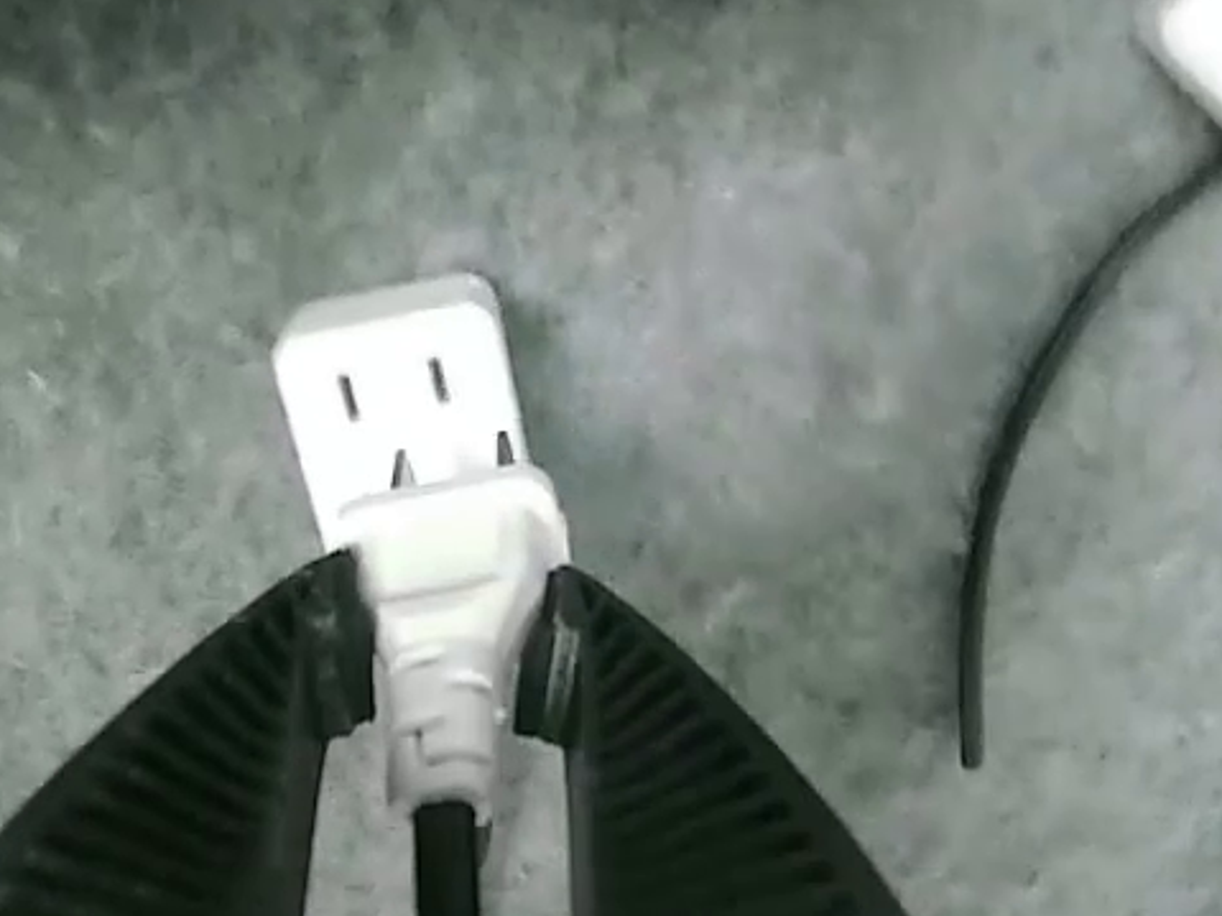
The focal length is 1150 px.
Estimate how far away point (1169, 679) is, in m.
0.20
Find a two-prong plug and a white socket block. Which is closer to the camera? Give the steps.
Two-prong plug: pixel (434, 531), depth: about 12.7 cm
White socket block: pixel (399, 381), depth: about 15.0 cm
Depths: 12.7 < 15.0
Closer: two-prong plug
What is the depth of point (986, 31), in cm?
15.7
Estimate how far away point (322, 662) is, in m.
0.11
